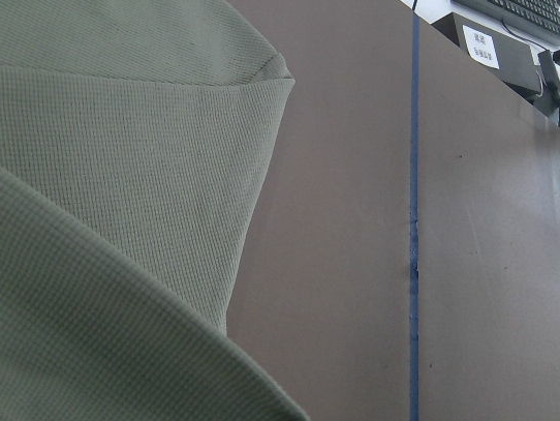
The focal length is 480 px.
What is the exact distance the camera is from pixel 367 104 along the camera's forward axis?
16.40 inches

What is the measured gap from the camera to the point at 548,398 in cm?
51.1

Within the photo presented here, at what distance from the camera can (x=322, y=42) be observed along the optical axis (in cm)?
39.6

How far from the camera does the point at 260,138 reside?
322mm

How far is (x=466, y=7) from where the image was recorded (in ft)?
2.68

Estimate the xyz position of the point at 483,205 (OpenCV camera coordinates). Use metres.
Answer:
(0.211, -0.005, 0.507)

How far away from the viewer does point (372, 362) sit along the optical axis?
0.36 m

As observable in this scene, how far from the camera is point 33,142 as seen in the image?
0.23 m

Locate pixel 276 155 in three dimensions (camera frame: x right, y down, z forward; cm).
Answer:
(-0.3, -3.9, 33.8)

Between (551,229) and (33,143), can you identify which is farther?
(551,229)

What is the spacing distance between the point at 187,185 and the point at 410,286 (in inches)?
8.53

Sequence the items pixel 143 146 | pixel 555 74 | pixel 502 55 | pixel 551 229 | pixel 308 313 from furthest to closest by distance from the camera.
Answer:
pixel 555 74 > pixel 502 55 > pixel 551 229 > pixel 308 313 > pixel 143 146

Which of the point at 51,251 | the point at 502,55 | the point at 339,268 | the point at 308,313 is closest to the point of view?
the point at 51,251

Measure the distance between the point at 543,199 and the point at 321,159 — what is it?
382 mm

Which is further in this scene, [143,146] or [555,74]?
[555,74]

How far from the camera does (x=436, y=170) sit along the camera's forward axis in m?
0.47

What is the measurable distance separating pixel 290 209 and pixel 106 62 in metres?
0.15

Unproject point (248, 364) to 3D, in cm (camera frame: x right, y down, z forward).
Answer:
(-1.1, 5.4, 16.9)

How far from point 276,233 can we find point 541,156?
465 millimetres

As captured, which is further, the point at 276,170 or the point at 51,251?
the point at 276,170

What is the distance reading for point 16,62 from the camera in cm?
23.6

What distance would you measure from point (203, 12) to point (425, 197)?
0.825 feet

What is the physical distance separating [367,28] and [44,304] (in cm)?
37.1
